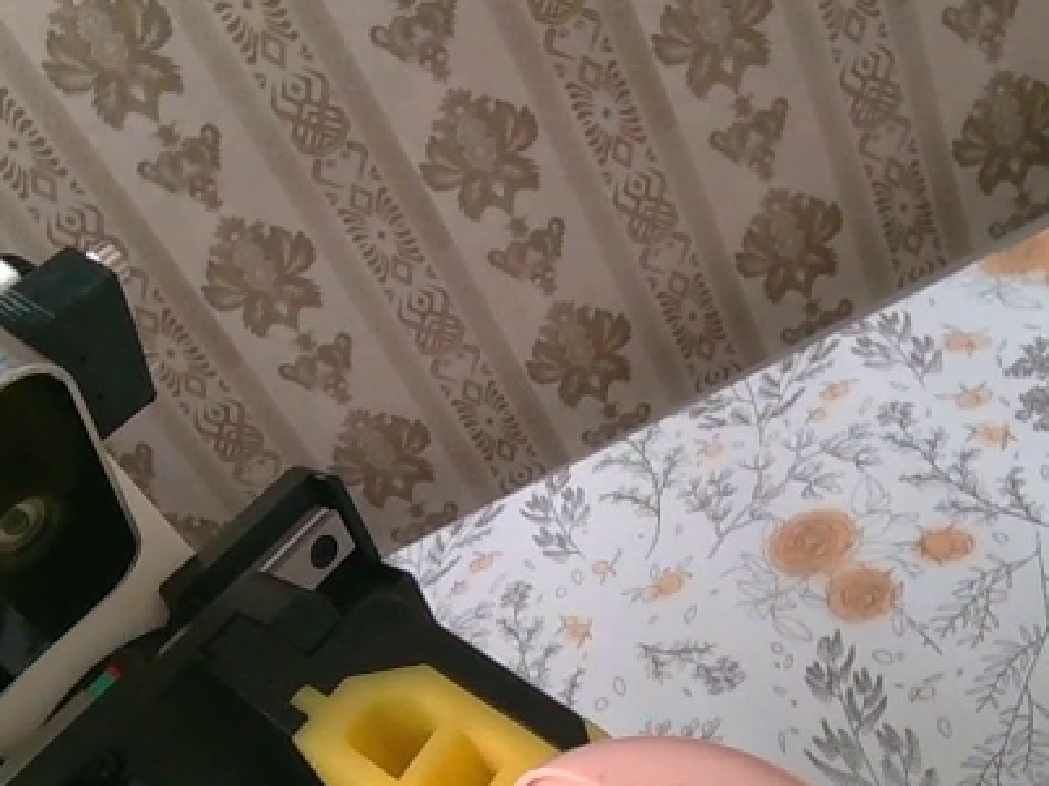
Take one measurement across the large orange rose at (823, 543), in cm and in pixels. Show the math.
True size ≈ 3.7 cm
Opposite edges: (768, 543), (854, 543)
Size in the image = 854 − 768 = 86 px
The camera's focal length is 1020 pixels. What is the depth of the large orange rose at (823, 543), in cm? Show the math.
Distance from the camera = focal length × true size / size in the image = 1020 × 3.7 / 86 = 43.9 cm
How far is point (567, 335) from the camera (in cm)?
62.7
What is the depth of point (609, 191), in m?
0.58
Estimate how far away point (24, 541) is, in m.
0.11
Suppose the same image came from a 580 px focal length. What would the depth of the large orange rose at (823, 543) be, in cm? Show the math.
Distance from the camera = focal length × true size / size in the image = 580 × 3.7 / 86 = 25.0 cm
